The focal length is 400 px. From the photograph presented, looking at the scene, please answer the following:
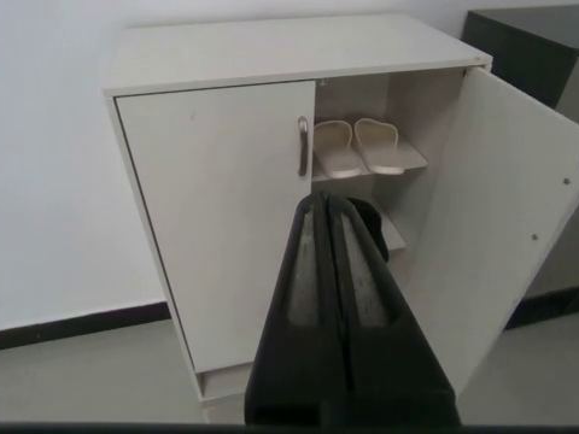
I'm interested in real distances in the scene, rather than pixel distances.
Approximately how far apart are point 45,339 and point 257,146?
86.5 centimetres

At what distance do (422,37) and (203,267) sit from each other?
48.1 cm

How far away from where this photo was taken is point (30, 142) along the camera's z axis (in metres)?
0.72

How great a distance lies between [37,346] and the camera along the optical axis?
1.01 meters

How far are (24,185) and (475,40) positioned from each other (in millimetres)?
905

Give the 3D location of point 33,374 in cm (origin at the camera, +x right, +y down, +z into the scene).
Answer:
(-62.4, 38.3, 95.9)

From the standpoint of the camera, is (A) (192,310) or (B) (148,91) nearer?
(B) (148,91)

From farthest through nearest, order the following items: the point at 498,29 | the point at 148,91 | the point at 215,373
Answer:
the point at 215,373, the point at 498,29, the point at 148,91

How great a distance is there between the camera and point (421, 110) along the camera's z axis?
0.70 m

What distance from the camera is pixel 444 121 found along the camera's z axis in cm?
63.3

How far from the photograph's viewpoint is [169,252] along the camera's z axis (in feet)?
1.92

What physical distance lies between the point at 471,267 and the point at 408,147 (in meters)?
0.25

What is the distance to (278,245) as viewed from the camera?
0.64m

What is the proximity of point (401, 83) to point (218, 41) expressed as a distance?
365 millimetres

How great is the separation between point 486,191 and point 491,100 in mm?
129

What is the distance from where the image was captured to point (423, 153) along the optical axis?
0.71 meters

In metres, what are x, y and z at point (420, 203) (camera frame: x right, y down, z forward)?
(0.248, -0.026, 0.746)

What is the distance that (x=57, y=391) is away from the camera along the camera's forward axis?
932 millimetres

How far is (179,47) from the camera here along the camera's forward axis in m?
0.54

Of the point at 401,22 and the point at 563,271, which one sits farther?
the point at 563,271

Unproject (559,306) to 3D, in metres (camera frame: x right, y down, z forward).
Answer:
(0.770, 0.257, 1.110)

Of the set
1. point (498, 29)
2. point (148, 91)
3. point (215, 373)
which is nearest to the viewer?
point (148, 91)
